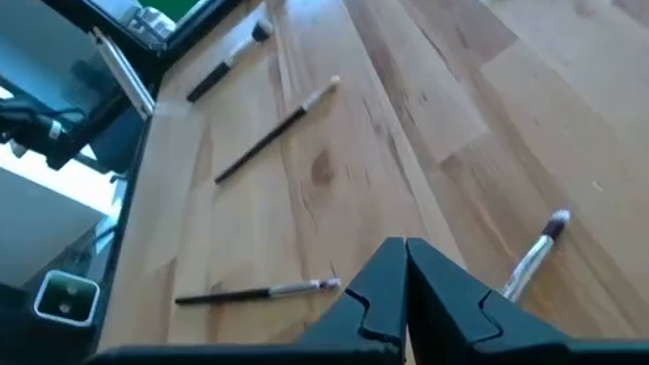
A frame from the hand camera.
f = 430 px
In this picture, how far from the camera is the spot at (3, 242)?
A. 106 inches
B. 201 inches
A.

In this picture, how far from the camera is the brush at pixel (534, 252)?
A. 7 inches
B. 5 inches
A.

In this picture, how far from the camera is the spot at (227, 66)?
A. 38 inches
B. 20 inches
B.

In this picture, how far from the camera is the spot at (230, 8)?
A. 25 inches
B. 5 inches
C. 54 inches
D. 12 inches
A.

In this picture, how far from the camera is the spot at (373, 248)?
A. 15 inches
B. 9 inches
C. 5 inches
B.

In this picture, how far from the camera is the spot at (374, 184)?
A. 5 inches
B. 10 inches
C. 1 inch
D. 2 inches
B.

